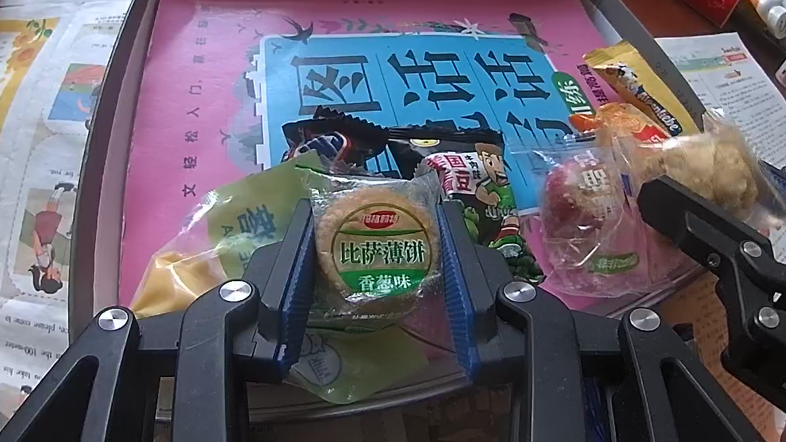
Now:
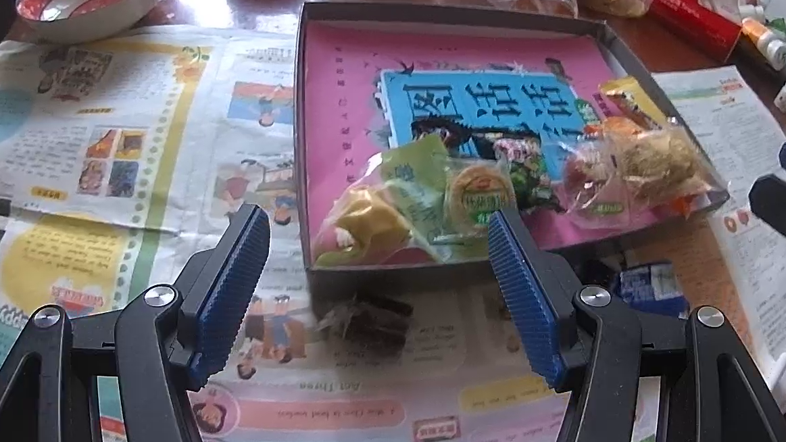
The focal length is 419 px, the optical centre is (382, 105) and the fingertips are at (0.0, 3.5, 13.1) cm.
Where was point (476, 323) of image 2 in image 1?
out of view
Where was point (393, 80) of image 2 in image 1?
[277, 49]
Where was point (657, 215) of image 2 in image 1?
[686, 266]
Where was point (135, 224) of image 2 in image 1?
out of view
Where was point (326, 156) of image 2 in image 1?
[156, 179]
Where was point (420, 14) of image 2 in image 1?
out of view
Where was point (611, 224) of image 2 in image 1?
[620, 289]
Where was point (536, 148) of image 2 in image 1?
[497, 163]
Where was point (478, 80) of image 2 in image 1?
[409, 47]
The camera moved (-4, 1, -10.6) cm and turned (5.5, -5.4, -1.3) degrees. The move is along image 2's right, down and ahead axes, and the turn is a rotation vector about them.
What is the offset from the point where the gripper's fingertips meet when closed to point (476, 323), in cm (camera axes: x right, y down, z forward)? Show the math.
Match in image 1: out of view, so can't triangulate
Depth: about 19.5 cm
Right of the camera: about 4.9 cm
Down from the camera: about 11.5 cm
Offset = (right, down, depth) - fingertips = (4.9, 11.5, 19.5) - (0.0, 3.5, 13.1) = (4.9, 8.0, 6.4) cm
Between the fingers? no
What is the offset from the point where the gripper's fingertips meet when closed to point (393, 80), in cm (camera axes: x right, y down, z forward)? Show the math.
Match in image 1: (277, 49)
Lens distortion: small
Corrected for the turn = (277, 49) rotated by (-5.5, 5.4, 1.3) degrees = (320, 88)
Disparity in x = 320 - 393 = -73 px
Pixels from centre = 320 - 382 = -62 px
Depth = (focal length * move right - pixels from centre * move ahead) / disparity = (419 * (-4) - (-62) * (-10.6)) / (-73) = (-1676 - 657.2) / (-73) = -2333.2 / (-73) = 32.0 cm
Right of the camera = (x - centre x) * depth / focal length = (393 - 382) * 32.0 / 419 = 0.8 cm
Down from the camera = (y - centre y) * depth / focal length = (80 - 105) * 32.0 / 419 = -1.9 cm
Offset = (right, down, depth) - fingertips = (0.8, -1.9, 32.0) - (0.0, 3.5, 13.1) = (0.8, -5.4, 18.9) cm
Between the fingers? no
